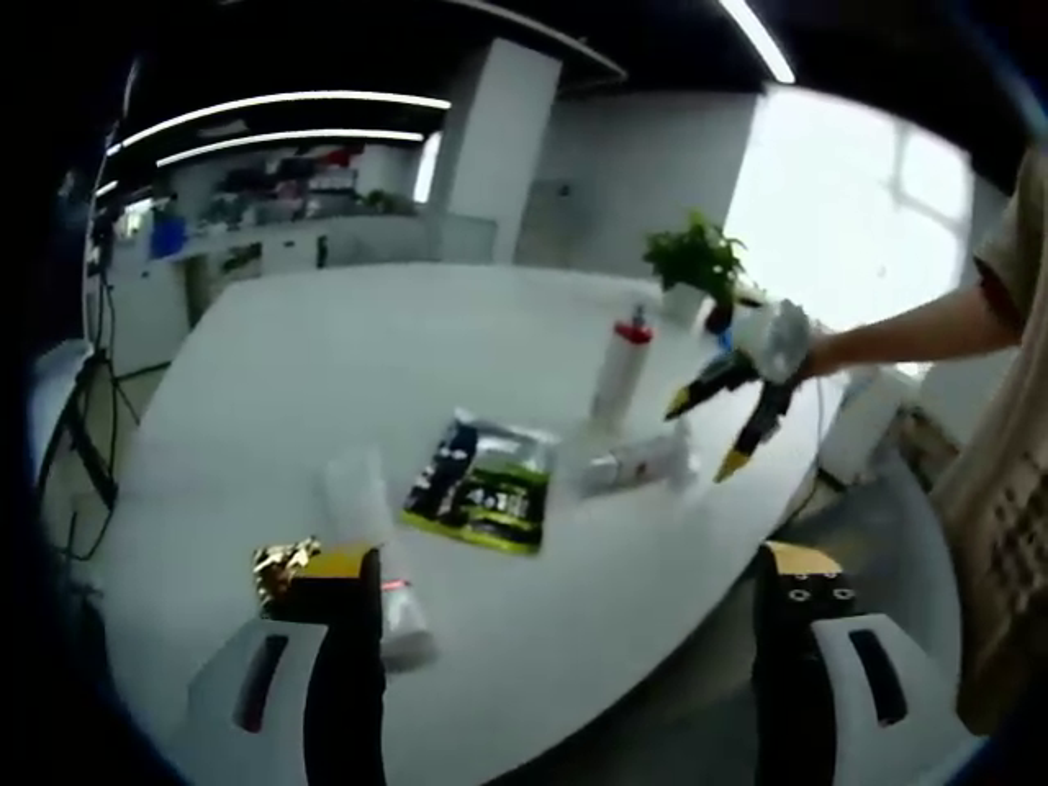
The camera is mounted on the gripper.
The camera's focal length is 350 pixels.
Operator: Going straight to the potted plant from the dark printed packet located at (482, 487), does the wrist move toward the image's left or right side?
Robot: right
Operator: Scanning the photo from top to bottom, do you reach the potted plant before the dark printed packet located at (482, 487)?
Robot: yes
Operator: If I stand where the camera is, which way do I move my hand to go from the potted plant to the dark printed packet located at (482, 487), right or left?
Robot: left
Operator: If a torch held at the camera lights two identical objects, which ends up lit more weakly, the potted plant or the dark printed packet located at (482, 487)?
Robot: the potted plant
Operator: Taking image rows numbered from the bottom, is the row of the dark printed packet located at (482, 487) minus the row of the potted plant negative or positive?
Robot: negative
